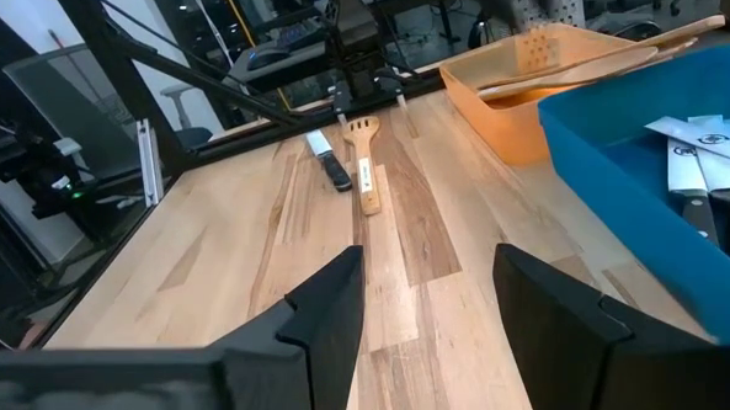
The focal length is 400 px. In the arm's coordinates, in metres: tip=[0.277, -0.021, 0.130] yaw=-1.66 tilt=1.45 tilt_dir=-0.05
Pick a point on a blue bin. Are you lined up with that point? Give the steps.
Blue bin: at (723, 80)
Spot straight below the gripper: below the picture
Gap right in the picture ≈ 0.272 m
Gap up in the picture ≈ 0.284 m
Picture right, in the arm's axes = (cos(yaw), sin(yaw)) = (cos(-1.66), sin(-1.66)) = (-0.089, -0.996)
Picture up, in the arm's axes = (-sin(yaw), cos(yaw)) = (0.996, -0.089)
Move = gap right × picture right + gap up × picture up = 0.272 × (-0.089, -0.996) + 0.284 × (0.996, -0.089) = (0.259, -0.296) m
New position = tip + move = (0.277, -0.021) + (0.259, -0.296) = (0.536, -0.317) m
Length of the move = √(0.259² + (-0.296)²) = 0.393 m
Lined up (within 0.02 m)? 0.393 ≥ 0.02, so no
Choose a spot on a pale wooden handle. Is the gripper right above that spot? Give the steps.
Pale wooden handle: at (367, 172)
Spot straight below the gripper: below the picture
Gap right in the picture ≈ -0.090 m
Gap up in the picture ≈ 0.350 m
Picture right, in the arm's axes = (cos(yaw), sin(yaw)) = (cos(-1.66), sin(-1.66)) = (-0.089, -0.996)
Picture up, in the arm's axes = (-sin(yaw), cos(yaw)) = (0.996, -0.089)
Move = gap right × picture right + gap up × picture up = -0.090 × (-0.089, -0.996) + 0.350 × (0.996, -0.089) = (0.357, 0.058) m
New position = tip + move = (0.277, -0.021) + (0.357, 0.058) = (0.634, 0.037) m
Length of the move = √(0.357² + 0.058²) = 0.362 m
Lined up (within 0.02 m)? 0.362 ≥ 0.02, so no
